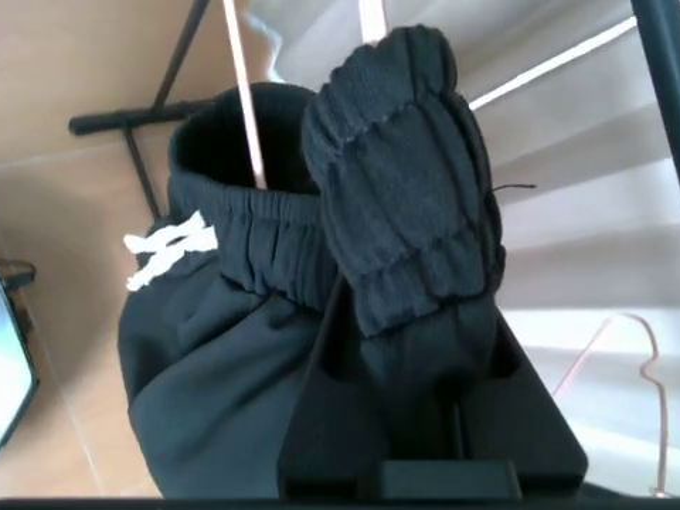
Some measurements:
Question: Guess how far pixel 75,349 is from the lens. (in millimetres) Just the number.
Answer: 1087

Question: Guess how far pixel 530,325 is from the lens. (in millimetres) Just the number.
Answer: 863

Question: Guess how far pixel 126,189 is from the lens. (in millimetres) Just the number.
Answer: 1157

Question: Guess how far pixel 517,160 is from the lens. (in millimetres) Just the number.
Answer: 769

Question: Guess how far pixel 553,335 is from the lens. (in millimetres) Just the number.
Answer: 821

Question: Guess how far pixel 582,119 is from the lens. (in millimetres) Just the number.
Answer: 647

